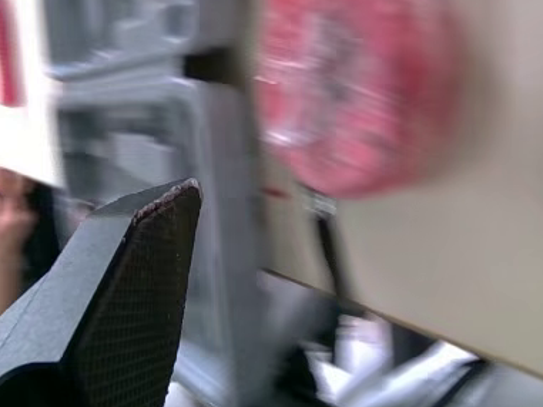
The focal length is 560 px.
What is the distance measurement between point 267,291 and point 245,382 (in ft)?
0.106

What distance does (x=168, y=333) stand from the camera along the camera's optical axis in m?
0.085

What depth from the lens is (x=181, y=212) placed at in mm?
93

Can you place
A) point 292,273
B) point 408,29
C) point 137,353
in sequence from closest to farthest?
point 137,353 → point 408,29 → point 292,273

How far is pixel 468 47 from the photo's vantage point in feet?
0.360

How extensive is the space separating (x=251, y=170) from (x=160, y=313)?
0.360ft

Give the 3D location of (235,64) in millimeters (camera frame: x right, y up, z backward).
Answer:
(-12, 47, -189)

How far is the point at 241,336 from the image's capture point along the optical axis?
0.195m

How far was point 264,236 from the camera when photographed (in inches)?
7.59

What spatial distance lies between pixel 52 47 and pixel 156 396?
30.8 centimetres

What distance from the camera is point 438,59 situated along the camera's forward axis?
113 millimetres

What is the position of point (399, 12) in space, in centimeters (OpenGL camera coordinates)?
(2.6, 3.9, -10.9)

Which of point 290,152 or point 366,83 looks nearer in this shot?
point 366,83

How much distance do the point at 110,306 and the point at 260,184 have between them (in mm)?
125

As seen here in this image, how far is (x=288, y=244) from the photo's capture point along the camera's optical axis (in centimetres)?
18.7

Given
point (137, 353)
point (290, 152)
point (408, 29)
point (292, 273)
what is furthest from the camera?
point (292, 273)

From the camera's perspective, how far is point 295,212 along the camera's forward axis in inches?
7.13

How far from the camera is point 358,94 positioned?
0.121 meters

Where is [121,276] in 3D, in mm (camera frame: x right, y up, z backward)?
(-17, -8, -69)

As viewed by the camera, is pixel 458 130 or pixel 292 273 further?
pixel 292 273

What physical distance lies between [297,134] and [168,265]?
0.221 feet

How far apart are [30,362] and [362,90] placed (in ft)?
0.276
